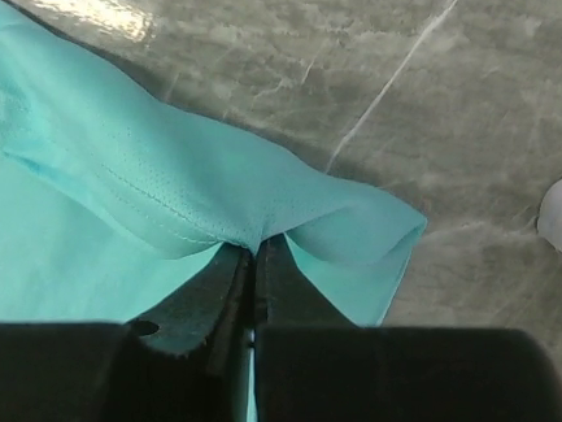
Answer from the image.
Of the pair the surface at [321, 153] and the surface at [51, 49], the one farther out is the surface at [321, 153].
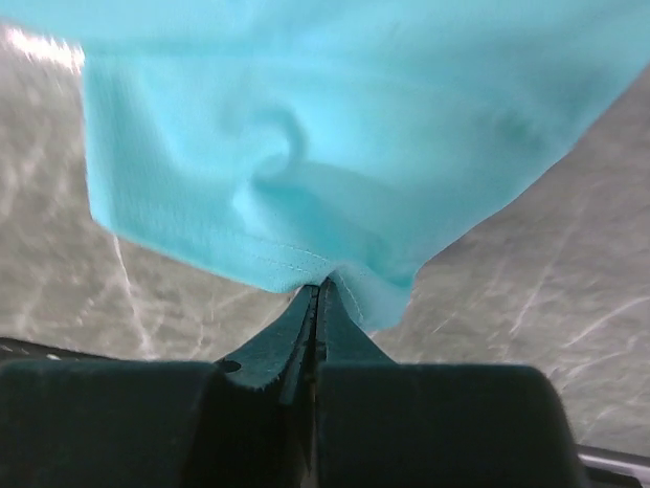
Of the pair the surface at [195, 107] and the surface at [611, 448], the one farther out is the surface at [611, 448].
